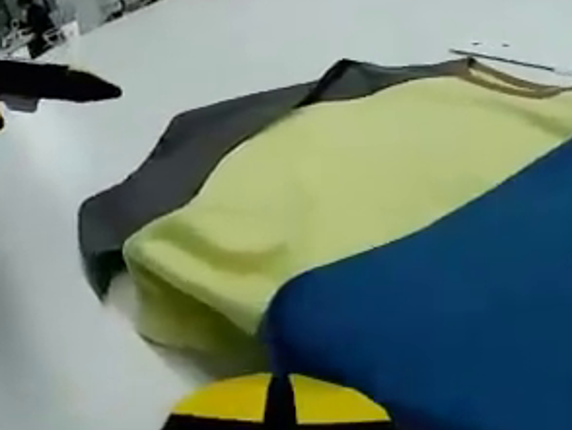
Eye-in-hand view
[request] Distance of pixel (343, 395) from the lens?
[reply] 0.099 m.
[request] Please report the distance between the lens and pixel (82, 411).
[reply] 0.166 m.
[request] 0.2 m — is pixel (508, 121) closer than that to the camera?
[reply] No.
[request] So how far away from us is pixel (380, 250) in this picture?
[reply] 0.156 m.
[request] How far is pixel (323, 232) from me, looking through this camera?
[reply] 0.214 m.
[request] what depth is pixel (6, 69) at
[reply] 0.243 m.
